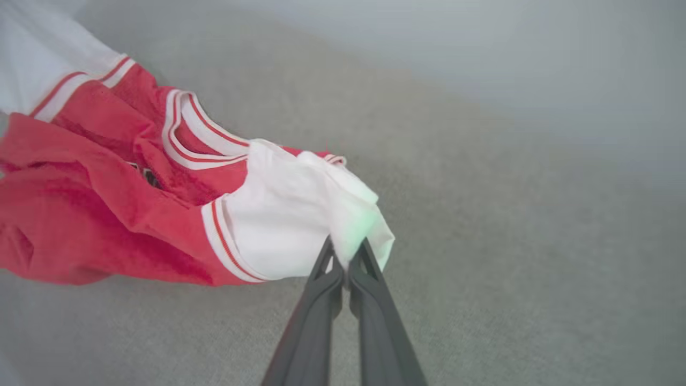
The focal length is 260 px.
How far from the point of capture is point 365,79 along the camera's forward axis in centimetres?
26.2

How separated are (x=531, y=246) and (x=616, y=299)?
0.226 ft

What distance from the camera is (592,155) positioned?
0.743 ft

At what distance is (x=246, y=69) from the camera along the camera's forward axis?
0.897ft

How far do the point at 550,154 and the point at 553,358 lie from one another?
0.159 m

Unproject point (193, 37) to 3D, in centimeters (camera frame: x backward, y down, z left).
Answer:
(-29.9, -17.7, 17.2)

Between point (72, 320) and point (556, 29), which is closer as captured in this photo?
point (72, 320)

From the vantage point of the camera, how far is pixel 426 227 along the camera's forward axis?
208 mm

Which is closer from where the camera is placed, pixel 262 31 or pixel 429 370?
pixel 429 370

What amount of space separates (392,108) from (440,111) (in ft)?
0.144

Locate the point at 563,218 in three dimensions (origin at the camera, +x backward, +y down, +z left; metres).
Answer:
(-0.207, 0.021, -0.173)

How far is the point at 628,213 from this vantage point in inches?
8.14

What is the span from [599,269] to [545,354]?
7.7 centimetres

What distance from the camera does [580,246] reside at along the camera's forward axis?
19.9 cm

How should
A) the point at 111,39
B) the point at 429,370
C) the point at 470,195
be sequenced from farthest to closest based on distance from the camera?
the point at 111,39
the point at 470,195
the point at 429,370

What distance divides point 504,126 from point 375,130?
11.6 centimetres

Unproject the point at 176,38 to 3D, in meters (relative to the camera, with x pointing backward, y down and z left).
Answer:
(-0.300, -0.177, 0.193)

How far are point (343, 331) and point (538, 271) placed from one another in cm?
15.0

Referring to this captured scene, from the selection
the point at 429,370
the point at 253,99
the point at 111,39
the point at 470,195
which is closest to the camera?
the point at 429,370

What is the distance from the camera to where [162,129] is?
216mm

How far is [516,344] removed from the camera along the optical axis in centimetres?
18.1

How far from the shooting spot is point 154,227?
0.161m
